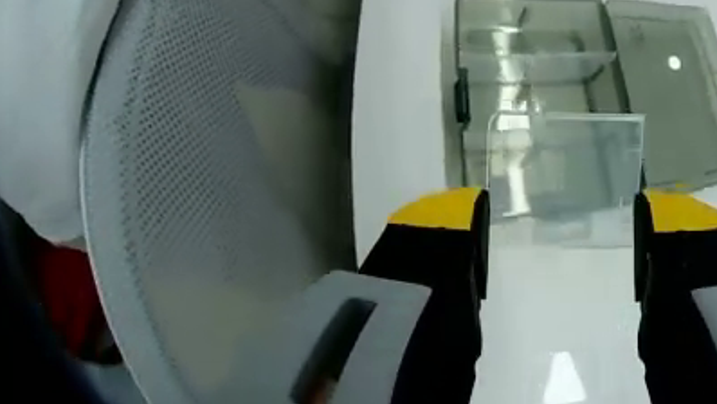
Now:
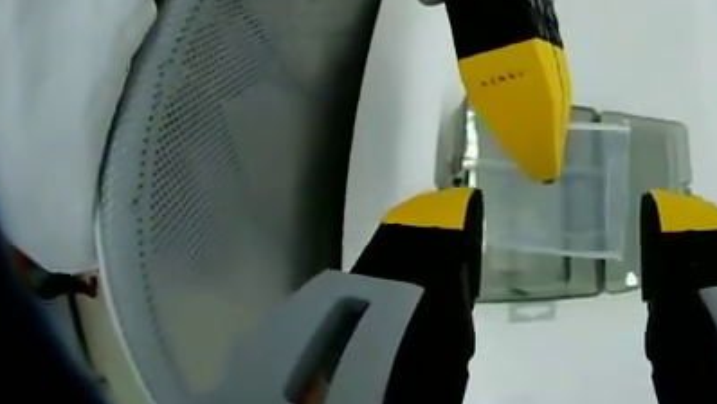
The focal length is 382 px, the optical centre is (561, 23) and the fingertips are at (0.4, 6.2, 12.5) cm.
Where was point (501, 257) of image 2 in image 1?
[527, 176]
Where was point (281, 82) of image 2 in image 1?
[277, 22]
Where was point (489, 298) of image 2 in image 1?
[517, 214]
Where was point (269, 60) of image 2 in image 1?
[263, 2]
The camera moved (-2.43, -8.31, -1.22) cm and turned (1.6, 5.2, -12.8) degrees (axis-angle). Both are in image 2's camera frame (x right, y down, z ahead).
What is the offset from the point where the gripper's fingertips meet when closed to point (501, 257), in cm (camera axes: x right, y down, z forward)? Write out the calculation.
In image 1: (527, 176)
Lens distortion: too large to triangulate
Depth by eye ≈ 26.2 cm
Right of the camera ≈ -4.8 cm
Down from the camera ≈ 18.7 cm
From the fingertips = (right, down, depth) − fingertips = (-4.8, 18.7, 26.2) − (0.4, 6.2, 12.5) = (-5.2, 12.5, 13.7) cm
Would the fingertips close on that exact spot? no
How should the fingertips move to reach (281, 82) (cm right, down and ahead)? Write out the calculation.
In image 1: (277, 22)
Lens distortion: too large to triangulate
Depth by eye ≈ 22.0 cm
Right of the camera ≈ -20.2 cm
Down from the camera ≈ 4.3 cm
From the fingertips = (right, down, depth) − fingertips = (-20.2, 4.3, 22.0) − (0.4, 6.2, 12.5) = (-20.6, -1.9, 9.5) cm
Would the fingertips close on that exact spot? no
